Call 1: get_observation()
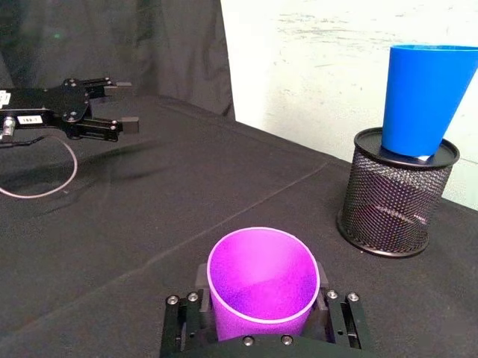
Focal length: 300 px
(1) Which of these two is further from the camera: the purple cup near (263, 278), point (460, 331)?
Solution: point (460, 331)
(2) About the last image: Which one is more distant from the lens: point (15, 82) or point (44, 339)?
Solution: point (15, 82)
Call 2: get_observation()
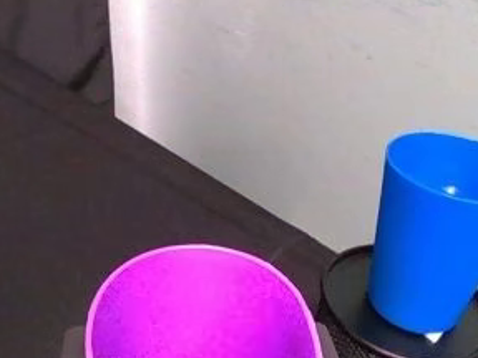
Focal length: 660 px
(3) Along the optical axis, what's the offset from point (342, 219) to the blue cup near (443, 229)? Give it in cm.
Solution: around -59.3 centimetres
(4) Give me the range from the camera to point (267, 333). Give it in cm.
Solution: around 16.7 centimetres
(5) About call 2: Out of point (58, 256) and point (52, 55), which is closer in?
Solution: point (58, 256)
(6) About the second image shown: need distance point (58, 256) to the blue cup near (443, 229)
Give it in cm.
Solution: around 29.2 centimetres
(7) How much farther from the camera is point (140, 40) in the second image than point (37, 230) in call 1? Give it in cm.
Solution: 73.7 centimetres
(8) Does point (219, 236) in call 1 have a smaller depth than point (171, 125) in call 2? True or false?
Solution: true
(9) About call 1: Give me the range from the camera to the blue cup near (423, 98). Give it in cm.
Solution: around 21.6 centimetres
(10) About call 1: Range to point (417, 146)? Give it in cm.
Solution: around 23.8 centimetres
